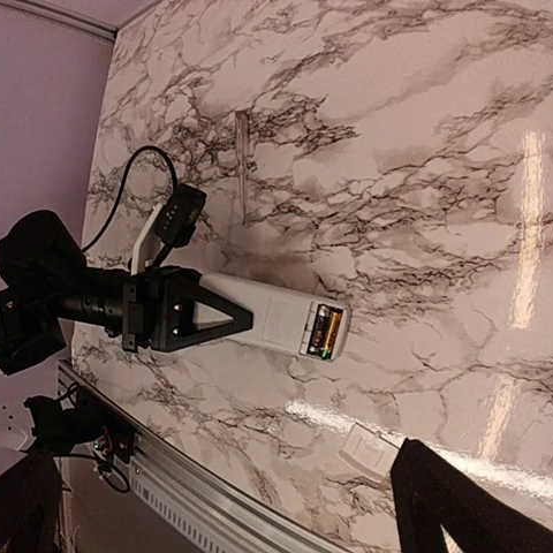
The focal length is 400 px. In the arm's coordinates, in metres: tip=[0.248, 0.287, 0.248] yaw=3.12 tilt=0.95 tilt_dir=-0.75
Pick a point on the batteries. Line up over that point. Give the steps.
Batteries: at (324, 331)
Spot straight below the gripper: (453, 363)
Gap right in the image: about -0.106 m
Gap up in the image: about 0.027 m
Image right, in the arm's axes = (cos(yaw), sin(yaw)) = (cos(3.12), sin(3.12)) = (-1.000, 0.022)
Image up, in the arm's axes = (-sin(yaw), cos(yaw)) = (-0.022, -1.000)
Move = gap right * image right + gap up * image up = -0.106 * (-1.000, 0.022) + 0.027 * (-0.022, -1.000) = (0.105, -0.029) m
New position = tip + move = (0.248, 0.287) + (0.105, -0.029) = (0.353, 0.258) m
Length of the move = sqrt(0.105^2 + (-0.029)^2) = 0.109 m
Already lined up (within 0.02 m)? 0.109 >= 0.02, so no
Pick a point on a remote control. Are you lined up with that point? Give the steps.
Remote control: at (277, 316)
Spot straight below the gripper: (453, 363)
Gap right in the image: about -0.138 m
Gap up in the image: about 0.040 m
Image right, in the arm's axes = (cos(yaw), sin(yaw)) = (cos(3.12), sin(3.12)) = (-1.000, 0.022)
Image up, in the arm's axes = (-sin(yaw), cos(yaw)) = (-0.022, -1.000)
Move = gap right * image right + gap up * image up = -0.138 * (-1.000, 0.022) + 0.040 * (-0.022, -1.000) = (0.137, -0.043) m
New position = tip + move = (0.248, 0.287) + (0.137, -0.043) = (0.385, 0.244) m
Length of the move = sqrt(0.137^2 + (-0.043)^2) = 0.144 m
Lined up (within 0.02 m)? 0.144 >= 0.02, so no
